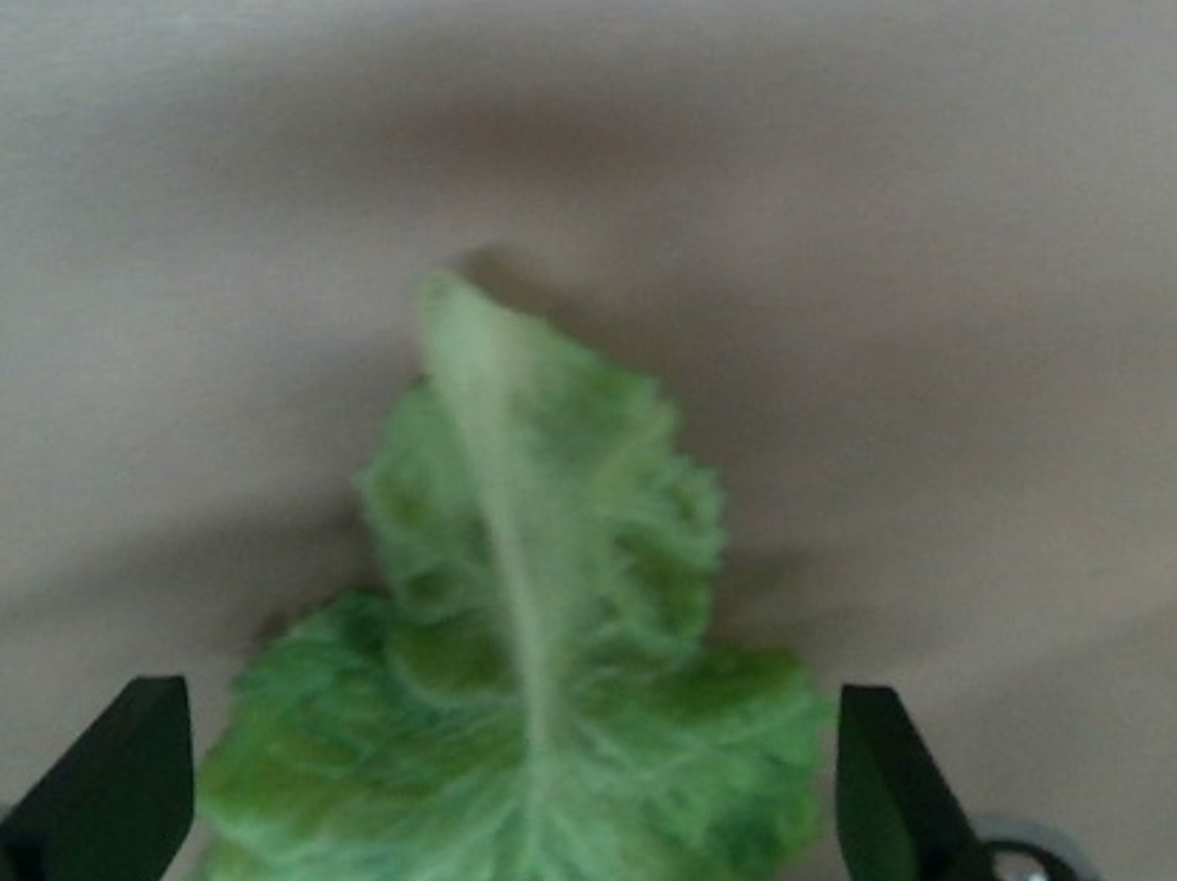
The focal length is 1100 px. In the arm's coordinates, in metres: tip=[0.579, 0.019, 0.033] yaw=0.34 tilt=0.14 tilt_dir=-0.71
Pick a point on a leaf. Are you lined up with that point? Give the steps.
Leaf: at (493, 774)
Going straight down, the gripper lands at: (523, 637)
Gap right in the picture ≈ -0.006 m
Gap up in the picture ≈ -0.028 m
Picture right, in the arm's axes = (cos(yaw), sin(yaw)) = (cos(0.34), sin(0.34)) = (0.943, 0.333)
Picture up, in the arm's axes = (-sin(yaw), cos(yaw)) = (-0.333, 0.943)
Move = gap right * picture right + gap up * picture up = -0.006 * (0.943, 0.333) + (-0.028) * (-0.333, 0.943) = (0.004, -0.028) m
Goal = tip + move = (0.579, 0.019) + (0.004, -0.028) = (0.583, -0.009) m
Length of the move = sqrt(0.004^2 + (-0.028)^2) = 0.028 m
Lined up (within 0.02 m)? 0.028 >= 0.02, so no
